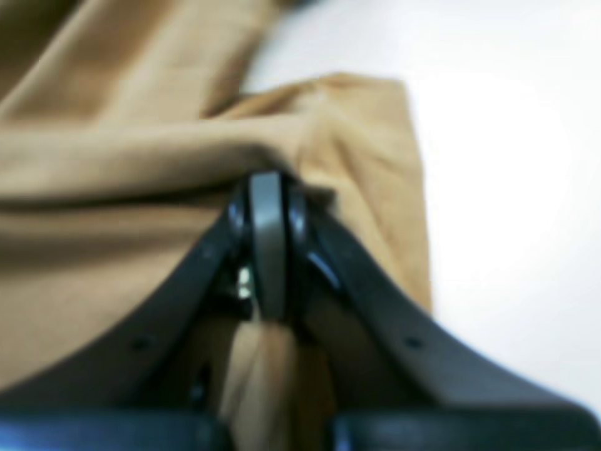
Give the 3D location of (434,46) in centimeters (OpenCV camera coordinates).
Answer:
(4.2, -5.6, 11.0)

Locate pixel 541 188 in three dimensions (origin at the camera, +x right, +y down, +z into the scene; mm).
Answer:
(68, -10, 102)

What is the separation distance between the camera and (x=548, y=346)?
0.096 m

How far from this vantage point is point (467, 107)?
0.351 feet

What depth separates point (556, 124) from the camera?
0.103 meters

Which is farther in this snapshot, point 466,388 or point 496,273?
point 496,273

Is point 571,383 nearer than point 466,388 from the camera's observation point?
No

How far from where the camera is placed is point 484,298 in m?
0.100

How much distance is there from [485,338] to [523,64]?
3.20 inches

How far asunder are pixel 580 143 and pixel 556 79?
0.020 m

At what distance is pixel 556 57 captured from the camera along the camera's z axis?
10.5cm

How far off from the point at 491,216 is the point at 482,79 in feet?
0.137

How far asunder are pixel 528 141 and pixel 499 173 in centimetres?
1.2

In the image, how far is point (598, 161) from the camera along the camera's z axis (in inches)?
3.97

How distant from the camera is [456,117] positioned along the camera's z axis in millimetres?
107

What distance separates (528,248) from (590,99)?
4.7cm

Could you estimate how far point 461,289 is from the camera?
0.101 m

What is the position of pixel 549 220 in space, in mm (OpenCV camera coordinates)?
(70, -1, 100)

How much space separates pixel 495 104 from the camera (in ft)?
0.348

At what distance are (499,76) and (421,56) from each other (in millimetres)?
24

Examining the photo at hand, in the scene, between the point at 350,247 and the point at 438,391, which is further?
the point at 350,247
